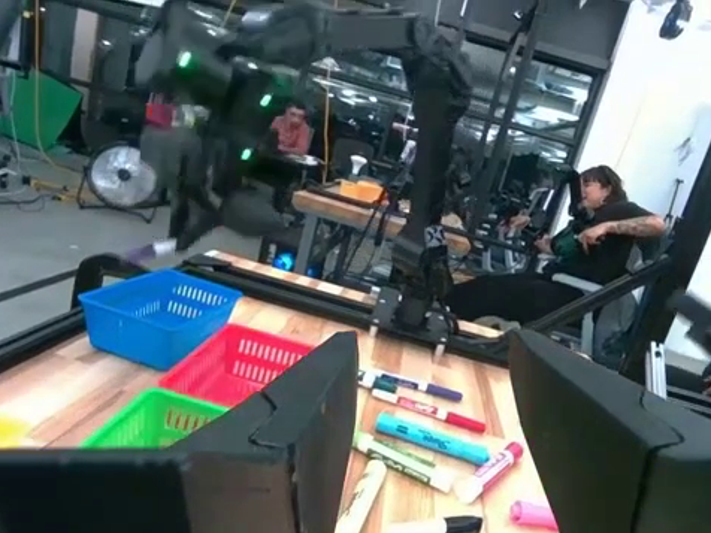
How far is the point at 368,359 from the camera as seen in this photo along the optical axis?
2.226 ft

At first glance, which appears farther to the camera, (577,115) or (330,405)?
(577,115)

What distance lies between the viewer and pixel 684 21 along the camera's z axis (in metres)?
3.81

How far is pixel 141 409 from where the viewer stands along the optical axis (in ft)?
1.25

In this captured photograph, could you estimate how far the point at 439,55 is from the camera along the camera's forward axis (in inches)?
23.68

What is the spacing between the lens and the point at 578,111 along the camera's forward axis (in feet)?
14.38

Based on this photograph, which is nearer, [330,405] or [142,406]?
[330,405]

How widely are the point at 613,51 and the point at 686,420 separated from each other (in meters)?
5.14

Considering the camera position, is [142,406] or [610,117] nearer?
[142,406]

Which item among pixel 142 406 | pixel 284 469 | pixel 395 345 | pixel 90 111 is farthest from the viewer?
pixel 90 111

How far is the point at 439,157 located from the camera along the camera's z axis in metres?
0.66

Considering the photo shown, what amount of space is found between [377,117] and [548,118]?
1677mm

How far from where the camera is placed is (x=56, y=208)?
3876 mm

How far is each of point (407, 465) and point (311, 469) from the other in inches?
16.06

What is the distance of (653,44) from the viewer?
13.058 ft

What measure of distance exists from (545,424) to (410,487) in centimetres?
38.8

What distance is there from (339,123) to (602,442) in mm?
4459

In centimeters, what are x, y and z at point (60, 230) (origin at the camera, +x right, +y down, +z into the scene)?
(-199.1, -24.3, 343.6)

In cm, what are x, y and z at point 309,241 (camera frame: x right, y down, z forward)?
(-19.4, -11.1, 215.8)

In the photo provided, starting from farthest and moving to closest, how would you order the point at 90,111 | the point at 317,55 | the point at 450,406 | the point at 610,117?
the point at 90,111 > the point at 610,117 > the point at 450,406 > the point at 317,55

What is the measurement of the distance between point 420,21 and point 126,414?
524 mm

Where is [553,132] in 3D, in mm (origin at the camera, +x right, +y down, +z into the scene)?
(1905, -1292, 4505)

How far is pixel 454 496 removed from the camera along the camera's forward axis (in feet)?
1.42
